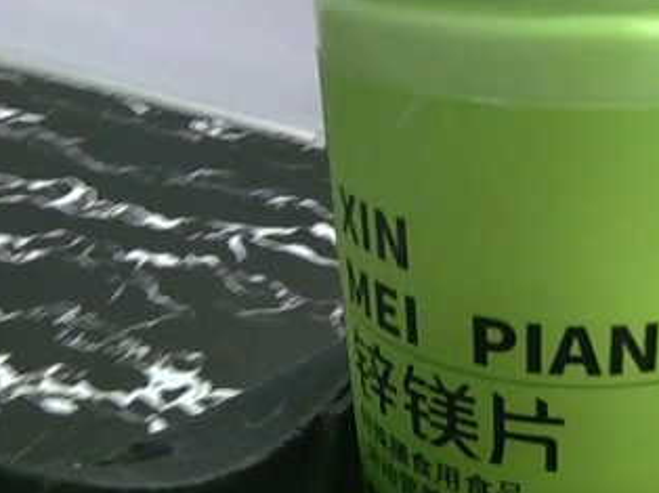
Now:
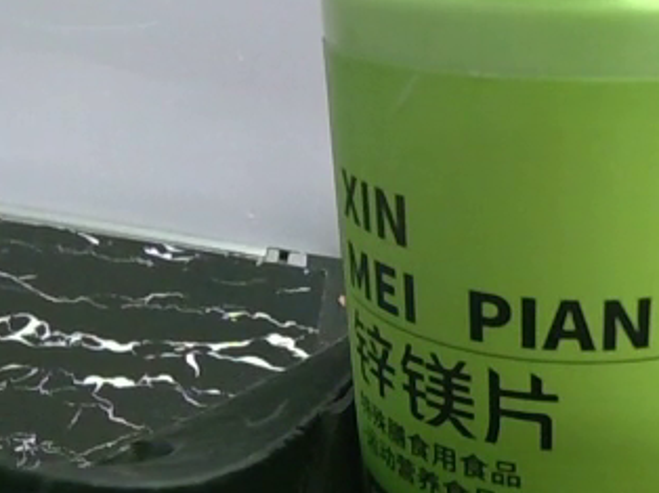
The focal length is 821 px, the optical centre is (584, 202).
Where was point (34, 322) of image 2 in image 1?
[79, 188]
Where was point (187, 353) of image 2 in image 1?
[231, 236]
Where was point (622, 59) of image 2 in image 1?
moved
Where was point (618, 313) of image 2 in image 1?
moved
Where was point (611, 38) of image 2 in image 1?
moved
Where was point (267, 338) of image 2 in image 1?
moved
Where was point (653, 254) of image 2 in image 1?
moved
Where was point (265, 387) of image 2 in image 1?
on the gripper
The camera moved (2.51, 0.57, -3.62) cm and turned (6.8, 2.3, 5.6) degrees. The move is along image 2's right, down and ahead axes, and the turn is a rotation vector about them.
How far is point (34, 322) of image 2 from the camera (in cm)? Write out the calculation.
In image 1: (79, 188)
Lens distortion: too large to triangulate
Depth: about 55.1 cm
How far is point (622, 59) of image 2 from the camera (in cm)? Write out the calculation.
In image 1: it moved, so can't triangulate
Depth: about 6.1 cm
